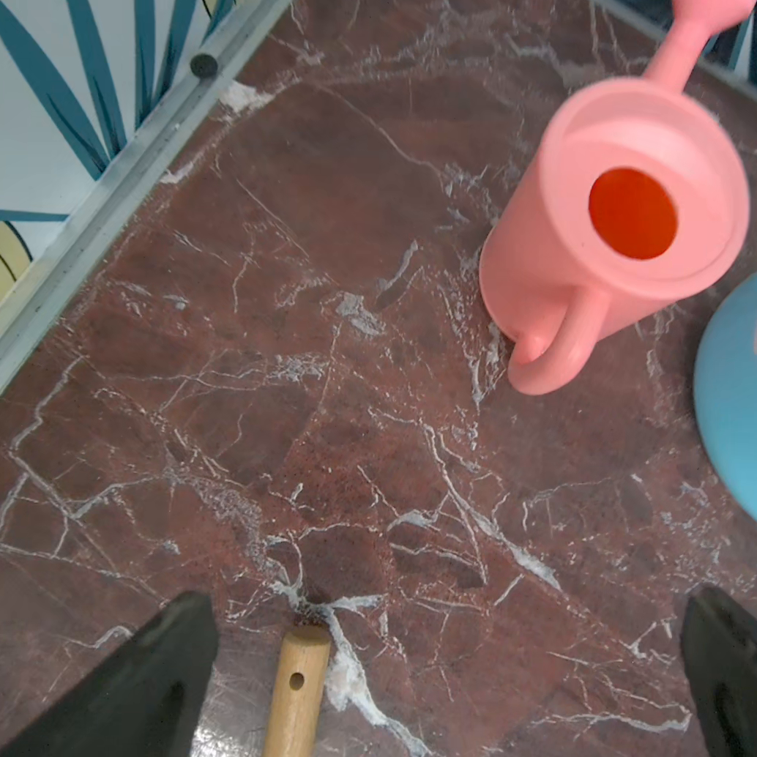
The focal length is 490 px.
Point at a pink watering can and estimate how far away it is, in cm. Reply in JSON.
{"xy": [559, 269], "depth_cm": 20.8}
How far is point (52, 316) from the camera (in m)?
0.268
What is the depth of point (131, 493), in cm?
25.5
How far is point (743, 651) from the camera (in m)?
0.077
